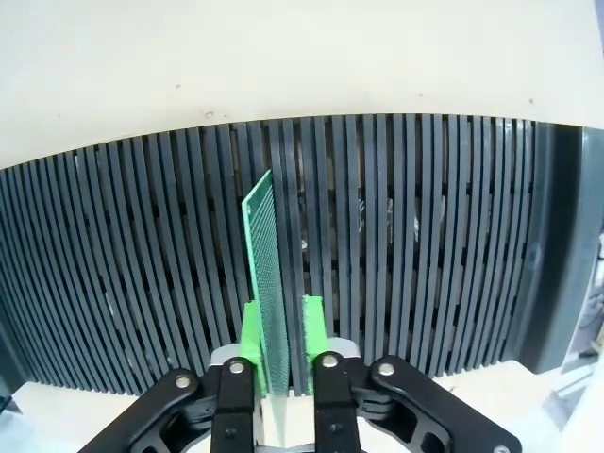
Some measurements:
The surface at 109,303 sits 19.5 cm from the camera.
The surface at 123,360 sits 20.6 cm from the camera.
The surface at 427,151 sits 17.0 cm from the camera.
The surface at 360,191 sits 17.9 cm from the camera.
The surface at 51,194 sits 17.0 cm from the camera.
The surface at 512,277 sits 19.7 cm from the camera.
